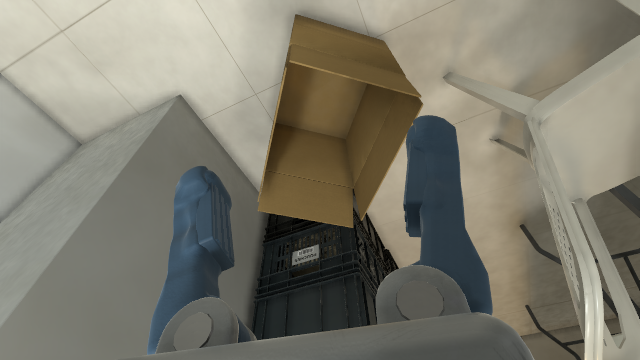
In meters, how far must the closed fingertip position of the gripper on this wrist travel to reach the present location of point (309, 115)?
1.108

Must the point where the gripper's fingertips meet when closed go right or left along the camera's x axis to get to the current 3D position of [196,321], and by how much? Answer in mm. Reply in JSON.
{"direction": "left", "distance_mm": 25}

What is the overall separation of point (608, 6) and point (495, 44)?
34.1 cm

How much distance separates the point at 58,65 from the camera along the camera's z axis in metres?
1.066

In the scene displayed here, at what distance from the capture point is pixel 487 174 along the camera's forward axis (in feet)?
4.643

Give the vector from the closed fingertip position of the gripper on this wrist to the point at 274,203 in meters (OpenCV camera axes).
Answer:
(-0.133, 0.077, 0.799)

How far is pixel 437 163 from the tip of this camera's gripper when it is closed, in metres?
0.049

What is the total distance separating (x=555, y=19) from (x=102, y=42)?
1490 millimetres

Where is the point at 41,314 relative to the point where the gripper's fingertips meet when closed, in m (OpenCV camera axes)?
(-0.481, 0.240, 0.412)

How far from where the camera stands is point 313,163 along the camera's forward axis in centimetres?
108.2

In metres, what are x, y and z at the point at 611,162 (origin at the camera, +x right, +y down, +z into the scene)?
(0.797, -0.048, 0.841)

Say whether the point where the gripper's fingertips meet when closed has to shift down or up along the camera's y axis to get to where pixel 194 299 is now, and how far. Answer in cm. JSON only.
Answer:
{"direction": "down", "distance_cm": 3.7}

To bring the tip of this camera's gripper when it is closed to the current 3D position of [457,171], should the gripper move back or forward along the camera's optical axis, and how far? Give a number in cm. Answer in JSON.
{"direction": "back", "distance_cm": 3.2}

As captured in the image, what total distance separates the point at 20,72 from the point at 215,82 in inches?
26.50

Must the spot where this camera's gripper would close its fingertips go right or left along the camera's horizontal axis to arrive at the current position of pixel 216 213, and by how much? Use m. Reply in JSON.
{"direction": "left", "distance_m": 0.032}

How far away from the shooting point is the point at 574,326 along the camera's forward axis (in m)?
2.414

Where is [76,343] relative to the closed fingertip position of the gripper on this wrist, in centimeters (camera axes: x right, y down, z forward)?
(-44.6, 30.8, 44.5)

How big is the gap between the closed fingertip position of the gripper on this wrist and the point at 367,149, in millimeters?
867

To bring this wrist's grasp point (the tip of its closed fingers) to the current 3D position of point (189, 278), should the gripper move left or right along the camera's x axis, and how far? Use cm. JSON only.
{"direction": "left", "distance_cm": 3.3}

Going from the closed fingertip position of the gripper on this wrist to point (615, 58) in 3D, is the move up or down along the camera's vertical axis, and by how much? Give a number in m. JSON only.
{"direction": "up", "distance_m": 0.262}
